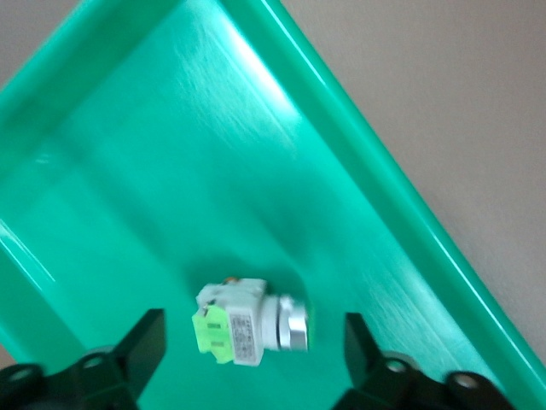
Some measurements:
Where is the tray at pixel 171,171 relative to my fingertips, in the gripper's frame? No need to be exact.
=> It's 5 cm to the left, 8 cm up and 4 cm forward in the gripper's frame.
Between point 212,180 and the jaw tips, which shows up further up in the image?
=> Point 212,180 is further up in the image.
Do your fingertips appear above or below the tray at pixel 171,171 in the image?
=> The fingertips appear below the tray at pixel 171,171 in the image.
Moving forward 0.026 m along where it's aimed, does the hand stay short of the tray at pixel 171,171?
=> yes
